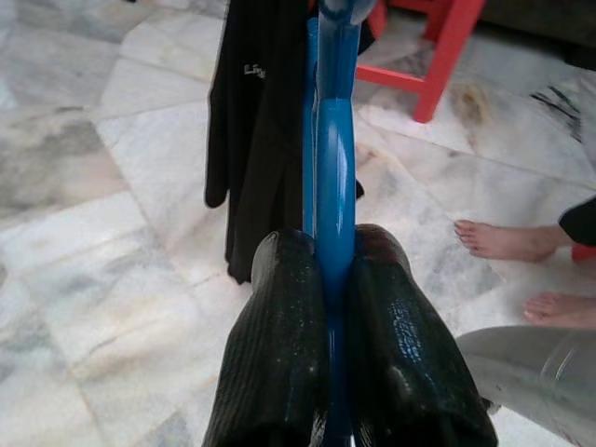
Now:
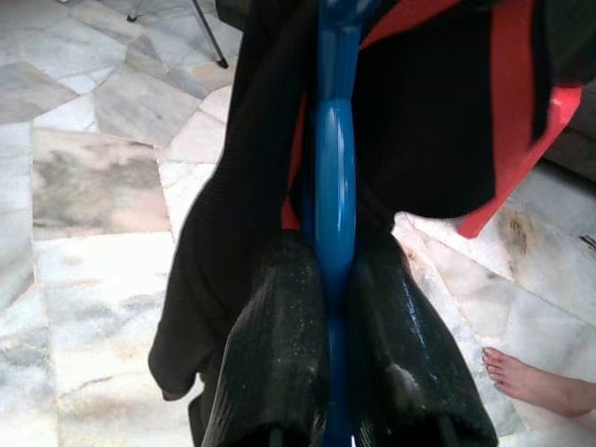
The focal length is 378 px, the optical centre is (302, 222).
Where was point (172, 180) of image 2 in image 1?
[114, 137]
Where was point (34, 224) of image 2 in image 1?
out of view
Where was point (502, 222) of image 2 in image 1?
[454, 98]
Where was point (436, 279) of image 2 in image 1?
[400, 170]
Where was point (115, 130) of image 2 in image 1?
[37, 100]
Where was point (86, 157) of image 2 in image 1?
[15, 137]
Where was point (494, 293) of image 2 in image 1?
[457, 170]
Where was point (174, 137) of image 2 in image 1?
[102, 92]
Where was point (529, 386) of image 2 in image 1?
[500, 244]
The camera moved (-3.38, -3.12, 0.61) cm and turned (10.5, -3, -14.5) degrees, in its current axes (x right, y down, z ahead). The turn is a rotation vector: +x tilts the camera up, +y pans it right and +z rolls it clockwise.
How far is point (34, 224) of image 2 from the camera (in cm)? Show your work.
Same point in image 1: out of view, so can't triangulate
Estimated depth ≈ 89.0 cm
